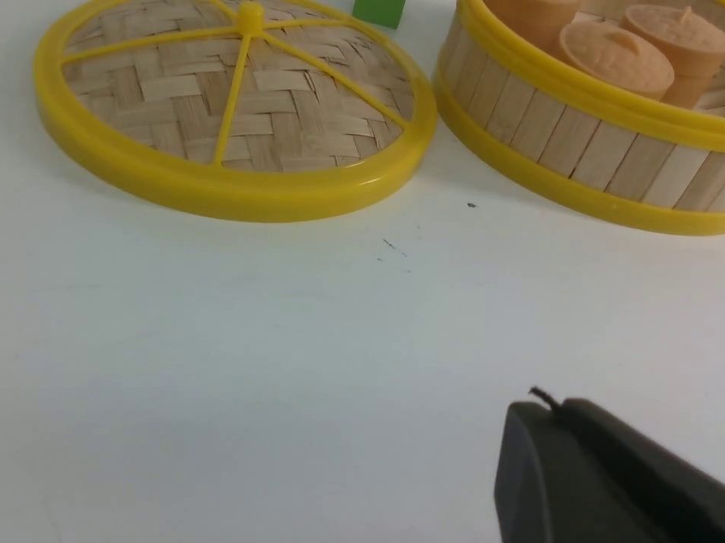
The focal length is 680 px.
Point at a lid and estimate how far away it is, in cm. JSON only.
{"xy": [236, 113], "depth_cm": 32.7}
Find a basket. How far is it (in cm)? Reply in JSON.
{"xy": [590, 150], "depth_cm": 34.7}
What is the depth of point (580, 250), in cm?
34.1
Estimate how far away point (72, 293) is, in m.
0.270
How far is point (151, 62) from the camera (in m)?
0.344
